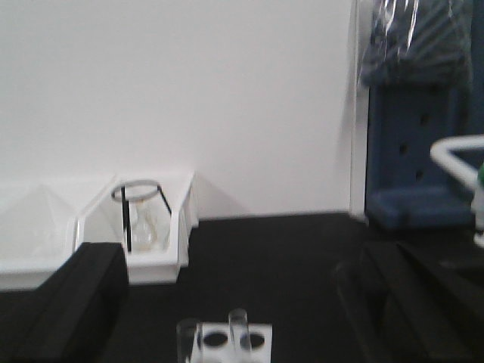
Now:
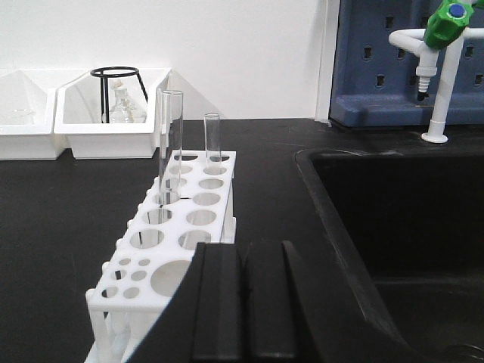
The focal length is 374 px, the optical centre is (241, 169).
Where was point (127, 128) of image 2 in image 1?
[151, 260]
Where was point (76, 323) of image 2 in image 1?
out of view
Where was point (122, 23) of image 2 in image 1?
[145, 131]
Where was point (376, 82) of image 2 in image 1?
[414, 177]
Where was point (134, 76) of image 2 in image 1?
[158, 196]
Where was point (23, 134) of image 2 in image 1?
[42, 271]
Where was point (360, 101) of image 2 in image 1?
[399, 198]
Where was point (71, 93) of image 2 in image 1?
[92, 218]
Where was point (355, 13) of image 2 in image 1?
[386, 111]
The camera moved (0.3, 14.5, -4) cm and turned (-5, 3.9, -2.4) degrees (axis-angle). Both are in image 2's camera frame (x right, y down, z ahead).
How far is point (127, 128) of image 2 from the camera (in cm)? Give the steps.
In image 1: (151, 260)
Lens distortion: small
Without the rotation = (151, 260) rotated by (5, -3.9, 2.4) degrees = (122, 223)
Disparity in y = 223 - 128 = 95 px
Pixels from centre = 223 - 169 = 54 px
Depth = (focal length · move down - pixels from centre · move ahead) / disparity = (374 · 14.5 - 54 · (-4)) / 95 = (5423 - (-216)) / 95 = 5639 / 95 = 59.4 cm
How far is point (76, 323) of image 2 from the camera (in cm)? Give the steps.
In image 1: out of view, so can't triangulate
Depth ≈ 31.7 cm
